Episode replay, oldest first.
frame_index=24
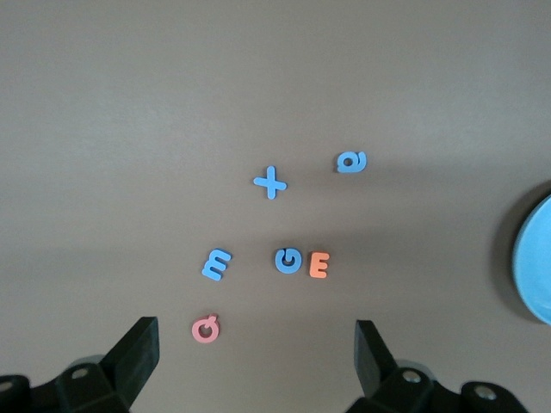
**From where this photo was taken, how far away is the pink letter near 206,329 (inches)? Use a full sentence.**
The picture puts the pink letter near 206,329 at a depth of 16.6in.

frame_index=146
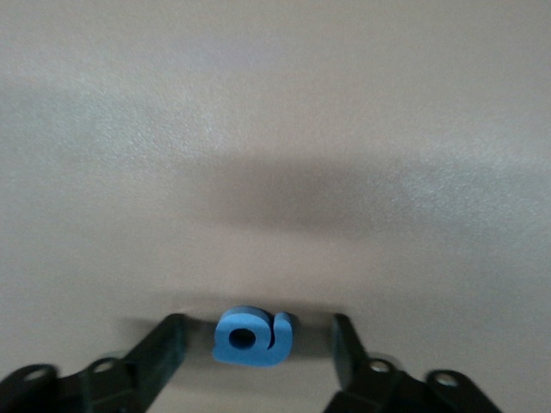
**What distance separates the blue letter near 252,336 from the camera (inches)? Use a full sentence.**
The camera is separated from the blue letter near 252,336 by 5.8in.

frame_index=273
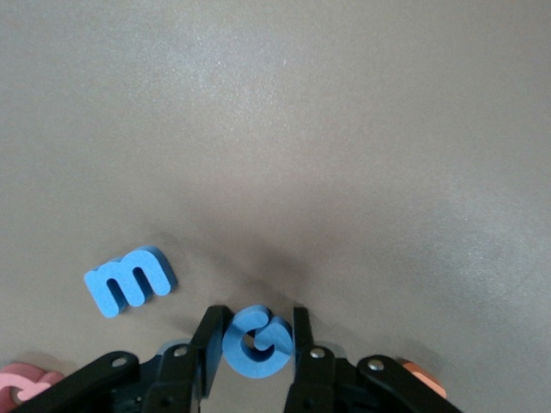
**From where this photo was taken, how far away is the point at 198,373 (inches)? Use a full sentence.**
The range from the camera to the point at 198,373 is 4.3in.

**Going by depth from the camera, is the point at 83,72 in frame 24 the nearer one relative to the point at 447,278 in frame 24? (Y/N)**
Y

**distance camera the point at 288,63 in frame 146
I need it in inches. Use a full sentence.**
The point at 288,63 in frame 146 lies at roughly 5.3in from the camera.

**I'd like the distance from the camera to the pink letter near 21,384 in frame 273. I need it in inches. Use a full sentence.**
The range from the camera to the pink letter near 21,384 in frame 273 is 6.4in.

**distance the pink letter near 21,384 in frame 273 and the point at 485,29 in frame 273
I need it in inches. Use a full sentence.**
The vector from the pink letter near 21,384 in frame 273 to the point at 485,29 in frame 273 has a length of 10.4in.

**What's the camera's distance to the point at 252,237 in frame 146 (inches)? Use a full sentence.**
The distance between the lens and the point at 252,237 in frame 146 is 5.7in.

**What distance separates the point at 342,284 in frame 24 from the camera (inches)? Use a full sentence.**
The point at 342,284 in frame 24 lies at roughly 16.7in from the camera.

